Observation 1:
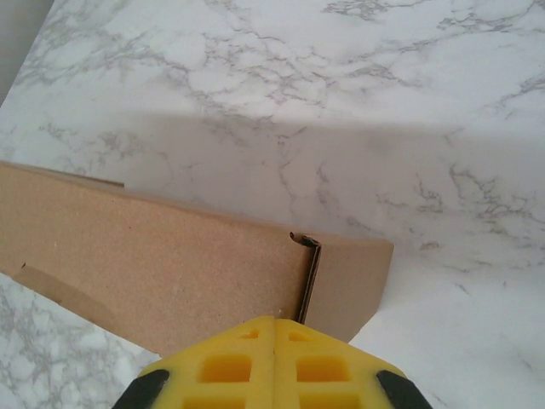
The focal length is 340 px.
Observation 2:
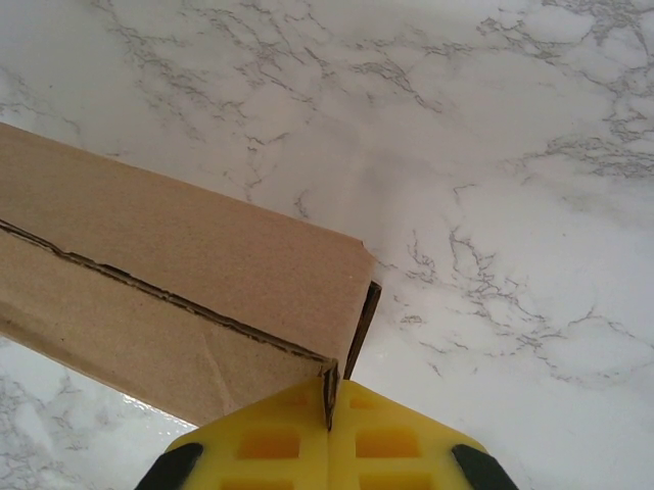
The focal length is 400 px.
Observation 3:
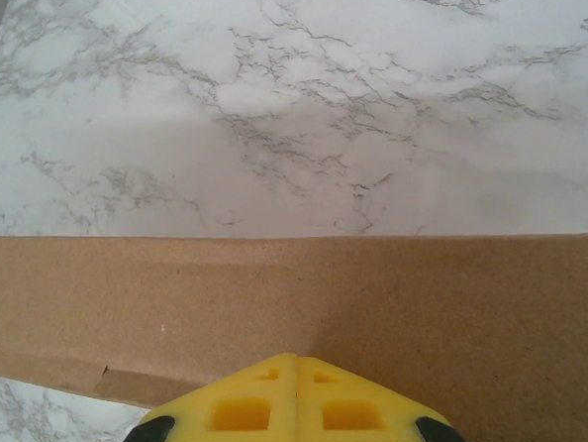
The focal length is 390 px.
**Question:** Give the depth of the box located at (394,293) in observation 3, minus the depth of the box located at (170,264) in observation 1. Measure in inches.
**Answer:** -1.2 in

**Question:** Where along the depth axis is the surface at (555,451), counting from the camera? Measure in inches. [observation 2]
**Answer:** roughly 9.4 in

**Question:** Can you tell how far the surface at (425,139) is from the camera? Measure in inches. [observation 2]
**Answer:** roughly 10.1 in

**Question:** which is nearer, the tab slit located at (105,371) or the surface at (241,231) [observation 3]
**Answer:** the tab slit located at (105,371)

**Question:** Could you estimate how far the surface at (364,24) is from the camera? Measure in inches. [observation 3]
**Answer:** roughly 11.6 in

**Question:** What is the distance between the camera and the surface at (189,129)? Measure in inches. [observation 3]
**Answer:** roughly 13.7 in

